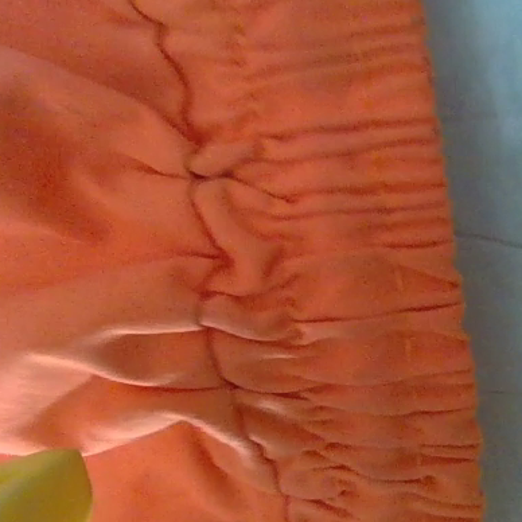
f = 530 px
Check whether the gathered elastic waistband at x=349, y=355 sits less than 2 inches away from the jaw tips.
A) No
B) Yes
B) Yes
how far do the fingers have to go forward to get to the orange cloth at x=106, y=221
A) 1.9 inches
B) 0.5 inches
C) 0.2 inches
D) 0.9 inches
D) 0.9 inches
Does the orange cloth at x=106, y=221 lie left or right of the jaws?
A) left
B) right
A) left
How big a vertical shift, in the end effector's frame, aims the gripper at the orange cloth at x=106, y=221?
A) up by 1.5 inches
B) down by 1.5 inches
A) up by 1.5 inches
